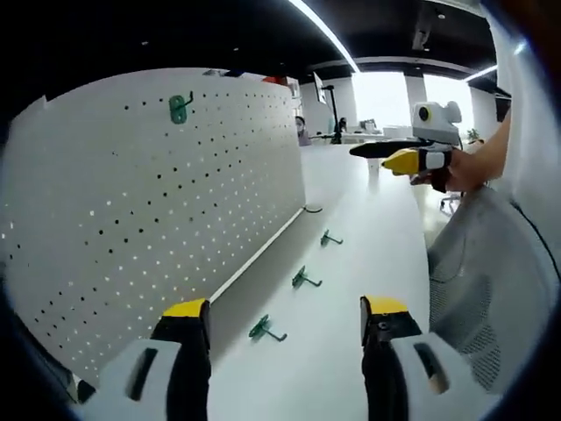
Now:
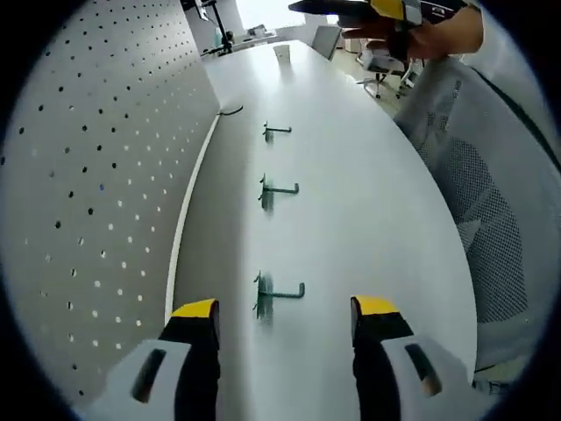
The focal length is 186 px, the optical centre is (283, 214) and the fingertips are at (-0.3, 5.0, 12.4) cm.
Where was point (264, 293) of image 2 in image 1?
[263, 328]
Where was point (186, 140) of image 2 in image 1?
[259, 216]
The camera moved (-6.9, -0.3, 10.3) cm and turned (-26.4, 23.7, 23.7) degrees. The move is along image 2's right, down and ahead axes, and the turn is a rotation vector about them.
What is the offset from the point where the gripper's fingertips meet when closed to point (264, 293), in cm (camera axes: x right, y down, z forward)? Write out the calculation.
Match in image 1: (263, 328)
Lens distortion: too large to triangulate
Estimated depth ~ 16.4 cm
Right of the camera ~ -1.8 cm
Down from the camera ~ 7.5 cm
Offset = (right, down, depth) - fingertips = (-1.8, 7.5, 16.4) - (-0.3, 5.0, 12.4) = (-1.5, 2.5, 4.0) cm
Is that point where the fingertips would close? no
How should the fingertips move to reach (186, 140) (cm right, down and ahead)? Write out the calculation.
Match in image 1: (259, 216)
Lens distortion: too large to triangulate
Estimated depth ~ 24.4 cm
Right of the camera ~ -15.1 cm
Down from the camera ~ -11.5 cm
Offset = (right, down, depth) - fingertips = (-15.1, -11.5, 24.4) - (-0.3, 5.0, 12.4) = (-14.8, -16.5, 12.0) cm
Is that point where the fingertips would close? no
